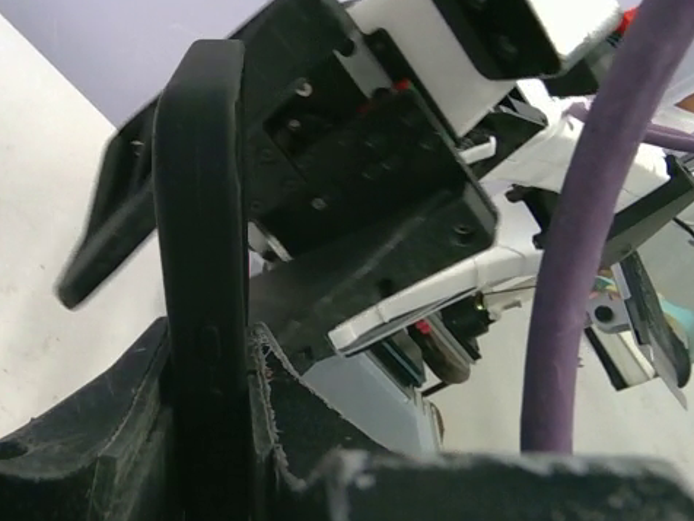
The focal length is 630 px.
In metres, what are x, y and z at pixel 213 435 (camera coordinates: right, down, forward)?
(-0.021, 0.028, 0.098)

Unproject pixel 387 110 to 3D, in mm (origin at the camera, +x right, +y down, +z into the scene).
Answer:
(12, -49, 211)

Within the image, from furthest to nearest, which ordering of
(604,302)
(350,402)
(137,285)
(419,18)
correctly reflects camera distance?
1. (350,402)
2. (604,302)
3. (137,285)
4. (419,18)

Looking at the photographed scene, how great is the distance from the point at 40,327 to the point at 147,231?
33.5 cm

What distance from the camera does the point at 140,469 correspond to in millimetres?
75

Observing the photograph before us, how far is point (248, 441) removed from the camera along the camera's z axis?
98 mm

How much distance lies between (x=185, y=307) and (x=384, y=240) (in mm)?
134

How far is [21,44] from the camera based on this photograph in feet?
2.051

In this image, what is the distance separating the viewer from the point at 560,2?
0.177 m

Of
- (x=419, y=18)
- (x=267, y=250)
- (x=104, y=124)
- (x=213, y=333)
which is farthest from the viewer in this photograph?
(x=104, y=124)

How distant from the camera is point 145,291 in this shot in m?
0.602

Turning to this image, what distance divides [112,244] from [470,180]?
0.118 m

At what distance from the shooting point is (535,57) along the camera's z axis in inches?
7.31

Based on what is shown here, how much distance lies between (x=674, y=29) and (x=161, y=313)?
1.846ft

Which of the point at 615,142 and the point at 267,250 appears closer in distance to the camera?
the point at 615,142

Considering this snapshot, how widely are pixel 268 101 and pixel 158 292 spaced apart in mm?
464

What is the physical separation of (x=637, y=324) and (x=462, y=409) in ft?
4.133

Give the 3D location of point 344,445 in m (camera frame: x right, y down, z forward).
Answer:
(-0.001, 0.023, 0.079)

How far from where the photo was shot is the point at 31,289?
47.1 centimetres

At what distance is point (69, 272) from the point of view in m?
0.181

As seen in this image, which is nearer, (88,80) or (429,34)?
(429,34)

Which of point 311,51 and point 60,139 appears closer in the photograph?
point 311,51

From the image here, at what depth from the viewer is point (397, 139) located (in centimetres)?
21.6
